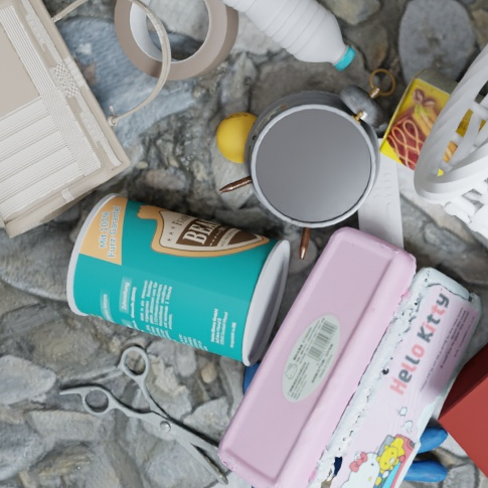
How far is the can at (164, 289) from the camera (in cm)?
72.1
